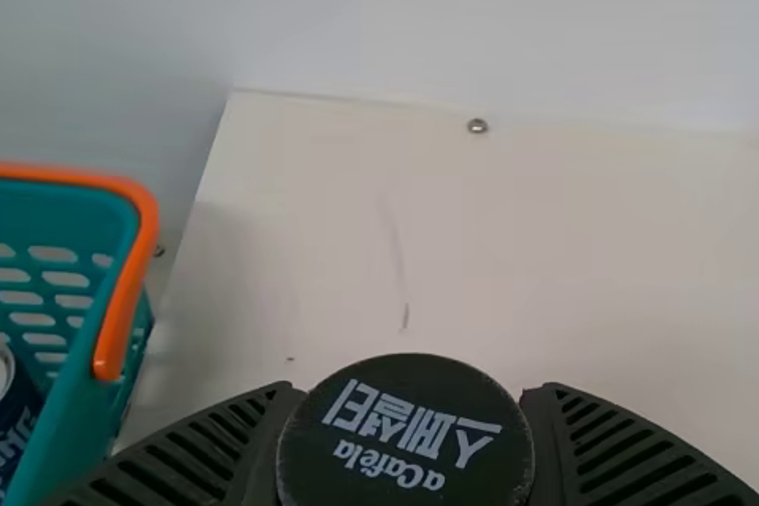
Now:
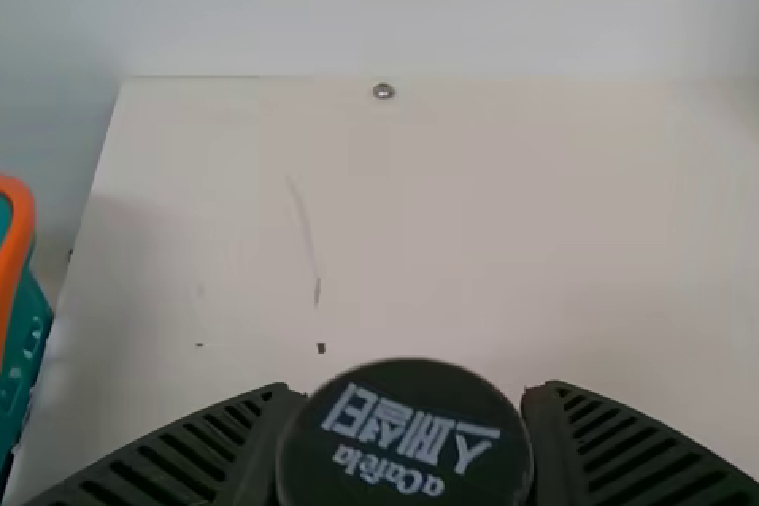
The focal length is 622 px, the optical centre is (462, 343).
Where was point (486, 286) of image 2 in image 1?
[568, 329]
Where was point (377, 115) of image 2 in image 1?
[469, 147]
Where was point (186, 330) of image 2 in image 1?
[278, 343]
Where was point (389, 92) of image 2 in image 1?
[483, 127]
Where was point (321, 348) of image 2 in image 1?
hidden
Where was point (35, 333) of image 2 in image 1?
[138, 335]
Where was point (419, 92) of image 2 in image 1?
[511, 131]
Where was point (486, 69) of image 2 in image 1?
[578, 113]
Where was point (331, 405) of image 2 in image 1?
on the gripper
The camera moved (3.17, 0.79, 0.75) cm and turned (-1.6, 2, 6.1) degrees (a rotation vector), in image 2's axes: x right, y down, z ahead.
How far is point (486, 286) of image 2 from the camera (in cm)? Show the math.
Match in image 1: (568, 329)
Lens distortion: small
Without the rotation = (568, 329) rotated by (1.6, -2, -6.1) degrees = (543, 302)
Disparity in x = 543 - 486 = 57 px
Pixels from centre = 543 - 462 = 81 px
Depth = (focal length · move right - pixels from centre · move ahead) / disparity = (622 · 3.17 - 81 · 0.75) / 57 = (1971.74 - 60.75) / 57 = 1910.99 / 57 = 33.5 cm
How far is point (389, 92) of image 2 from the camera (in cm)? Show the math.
Match in image 1: (483, 127)
Lens distortion: small
Without the rotation = (483, 127) rotated by (1.6, -2, -6.1) degrees = (437, 107)
Disparity in x = 437 - 389 = 48 px
Pixels from centre = 437 - 462 = -25 px
Depth = (focal length · move right - pixels from centre · move ahead) / disparity = (622 · 3.17 - (-25) · 0.75) / 48 = (1971.74 - (-18.75)) / 48 = 1990.49 / 48 = 41.5 cm
